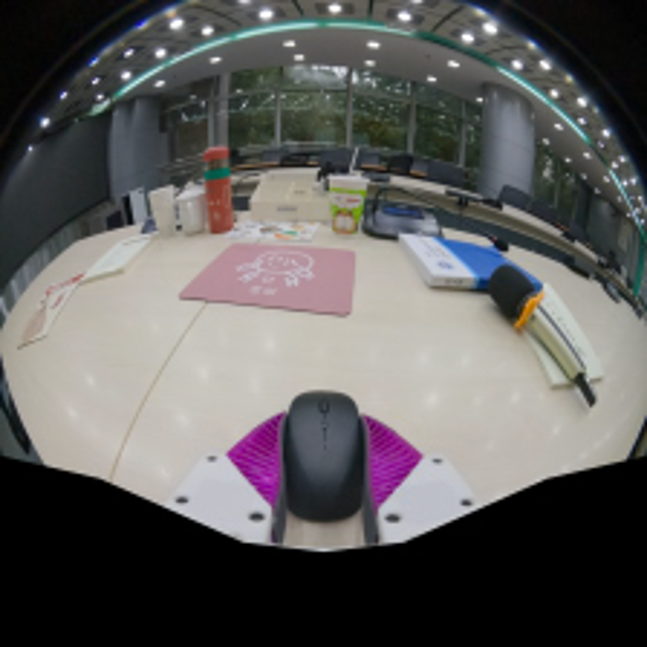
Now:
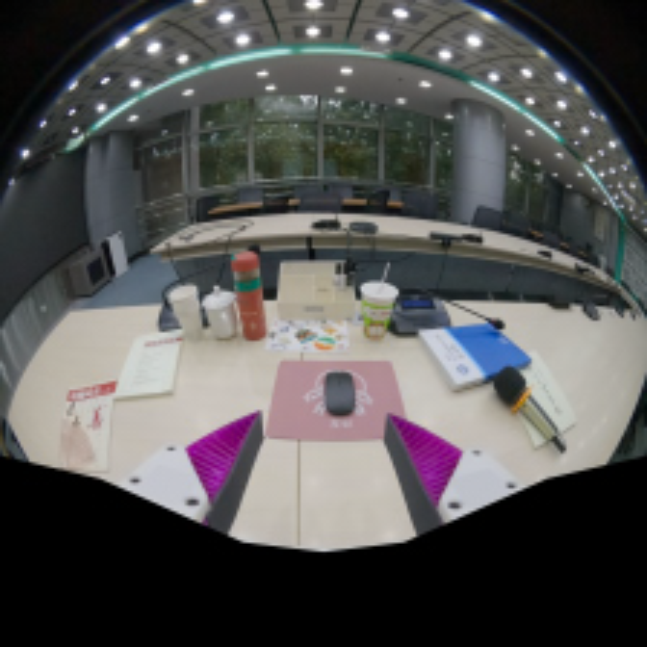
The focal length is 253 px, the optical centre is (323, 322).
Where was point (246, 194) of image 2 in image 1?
[271, 155]
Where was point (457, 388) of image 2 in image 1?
[436, 284]
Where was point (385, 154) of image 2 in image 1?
[417, 132]
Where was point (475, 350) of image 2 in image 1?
[467, 257]
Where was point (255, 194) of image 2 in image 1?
[279, 155]
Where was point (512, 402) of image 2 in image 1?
[515, 316]
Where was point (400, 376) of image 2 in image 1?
[361, 264]
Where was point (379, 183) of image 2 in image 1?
[407, 153]
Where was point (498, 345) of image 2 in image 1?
[499, 262]
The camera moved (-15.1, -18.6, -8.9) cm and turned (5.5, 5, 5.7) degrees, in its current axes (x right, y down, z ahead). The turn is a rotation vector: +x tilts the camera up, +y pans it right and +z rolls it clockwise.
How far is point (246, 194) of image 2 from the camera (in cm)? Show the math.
Same point in image 1: (271, 155)
Lens distortion: too large to triangulate
Estimated depth ≈ 378.5 cm
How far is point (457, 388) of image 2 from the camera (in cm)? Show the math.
Same point in image 1: (436, 284)
Lens distortion: too large to triangulate
Estimated depth ≈ 48.2 cm
